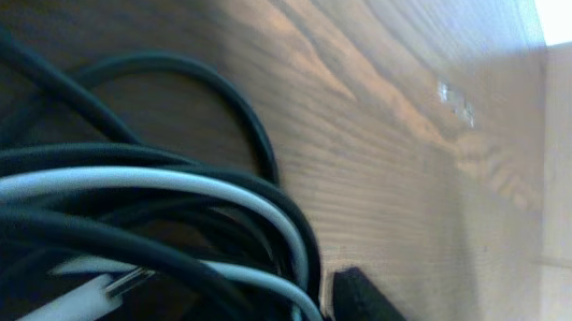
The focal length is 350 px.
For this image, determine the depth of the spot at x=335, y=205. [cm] Roughly 14.5 centimetres.
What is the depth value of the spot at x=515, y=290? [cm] Roughly 43.4 centimetres.
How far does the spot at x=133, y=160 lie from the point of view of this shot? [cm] Roughly 7.1 centimetres.
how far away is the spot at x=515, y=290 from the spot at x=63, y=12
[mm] Roughly 532 millimetres.
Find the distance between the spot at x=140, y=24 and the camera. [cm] Roughly 8.5 centimetres.
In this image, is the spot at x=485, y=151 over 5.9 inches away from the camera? Yes.
